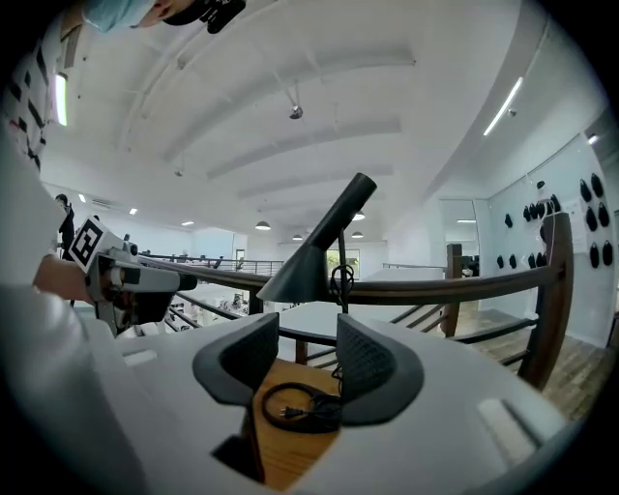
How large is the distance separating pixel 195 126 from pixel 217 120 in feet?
1.68

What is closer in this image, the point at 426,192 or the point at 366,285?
the point at 366,285

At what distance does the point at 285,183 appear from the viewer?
4342 mm

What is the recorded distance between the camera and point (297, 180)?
13.960 ft

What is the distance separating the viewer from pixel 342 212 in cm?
25.6

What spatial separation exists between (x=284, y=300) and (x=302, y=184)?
4.48 metres

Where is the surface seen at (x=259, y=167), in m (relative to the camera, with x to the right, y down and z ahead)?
(-1.303, -2.120, 3.687)

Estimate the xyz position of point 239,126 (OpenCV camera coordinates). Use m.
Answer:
(-1.353, -2.375, 2.318)

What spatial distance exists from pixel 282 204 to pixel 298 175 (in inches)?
59.60

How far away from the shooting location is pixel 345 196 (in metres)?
0.25

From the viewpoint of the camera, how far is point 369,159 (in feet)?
10.47

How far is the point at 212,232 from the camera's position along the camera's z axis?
19.437 feet

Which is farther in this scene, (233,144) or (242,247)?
(242,247)

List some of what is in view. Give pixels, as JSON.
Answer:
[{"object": "long strip light", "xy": [505, 105]}, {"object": "white arched ceiling", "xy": [318, 87]}]

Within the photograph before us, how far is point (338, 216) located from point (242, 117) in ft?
10.68

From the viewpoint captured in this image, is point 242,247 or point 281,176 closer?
point 281,176

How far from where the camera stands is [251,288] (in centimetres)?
59.8

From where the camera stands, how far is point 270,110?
2.06 metres
